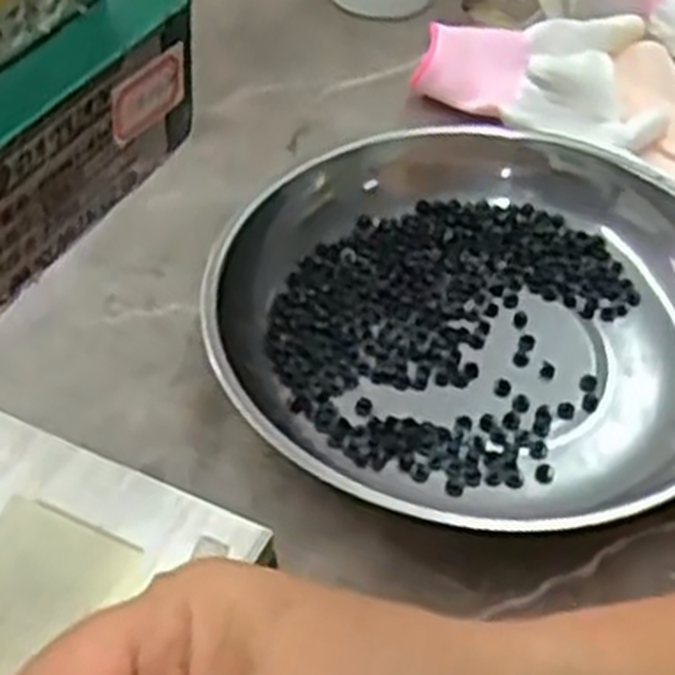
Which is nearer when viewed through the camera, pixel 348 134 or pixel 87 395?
pixel 87 395

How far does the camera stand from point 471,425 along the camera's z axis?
460 millimetres

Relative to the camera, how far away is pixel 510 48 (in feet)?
1.984

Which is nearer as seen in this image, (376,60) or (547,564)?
(547,564)

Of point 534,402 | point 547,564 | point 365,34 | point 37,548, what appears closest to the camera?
point 37,548

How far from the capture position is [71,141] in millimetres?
212

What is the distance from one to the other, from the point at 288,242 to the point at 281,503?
0.137m

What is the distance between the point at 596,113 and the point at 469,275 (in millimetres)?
133

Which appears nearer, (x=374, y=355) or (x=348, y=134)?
(x=374, y=355)

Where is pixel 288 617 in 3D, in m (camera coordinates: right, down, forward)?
(-0.010, 0.058, 0.246)

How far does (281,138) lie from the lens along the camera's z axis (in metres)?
0.603

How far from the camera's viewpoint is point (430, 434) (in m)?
0.456

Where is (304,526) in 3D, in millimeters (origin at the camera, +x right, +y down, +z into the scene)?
(-12, 68, 425)

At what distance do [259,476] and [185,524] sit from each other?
70mm

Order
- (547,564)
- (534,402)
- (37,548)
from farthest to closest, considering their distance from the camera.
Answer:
(534,402), (547,564), (37,548)

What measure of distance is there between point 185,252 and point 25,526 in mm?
189

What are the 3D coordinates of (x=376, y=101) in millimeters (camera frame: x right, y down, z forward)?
(21, -131, 620)

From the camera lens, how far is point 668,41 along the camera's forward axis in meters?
0.613

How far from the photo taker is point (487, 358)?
48.6 centimetres

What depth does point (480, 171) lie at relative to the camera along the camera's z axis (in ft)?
1.681

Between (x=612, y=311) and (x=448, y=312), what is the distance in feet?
0.244

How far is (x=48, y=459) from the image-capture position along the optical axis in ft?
1.277

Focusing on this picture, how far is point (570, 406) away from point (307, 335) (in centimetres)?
11.4
